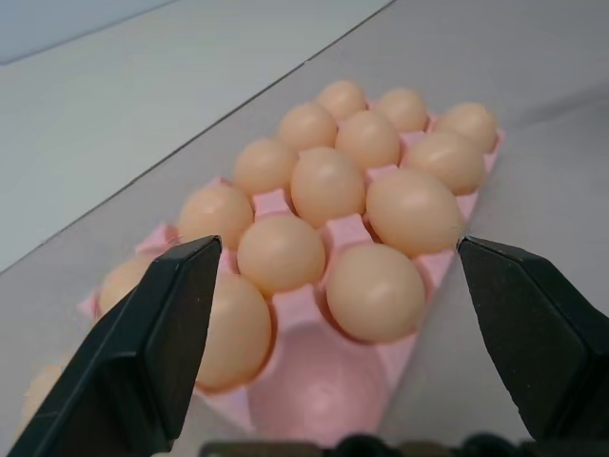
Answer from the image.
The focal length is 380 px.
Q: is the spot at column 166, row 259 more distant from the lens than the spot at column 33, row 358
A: No
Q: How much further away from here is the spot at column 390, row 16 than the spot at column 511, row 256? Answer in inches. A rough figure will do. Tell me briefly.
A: About 17 inches further away.
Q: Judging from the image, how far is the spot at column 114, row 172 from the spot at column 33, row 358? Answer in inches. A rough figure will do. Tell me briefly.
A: 6 inches
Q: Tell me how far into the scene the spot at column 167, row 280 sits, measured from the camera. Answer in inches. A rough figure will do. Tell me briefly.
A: Roughly 3 inches.
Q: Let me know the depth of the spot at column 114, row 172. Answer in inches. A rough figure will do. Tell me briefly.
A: It's roughly 11 inches from the lens.
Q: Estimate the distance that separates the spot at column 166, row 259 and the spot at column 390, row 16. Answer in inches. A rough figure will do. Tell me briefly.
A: My estimate is 21 inches.
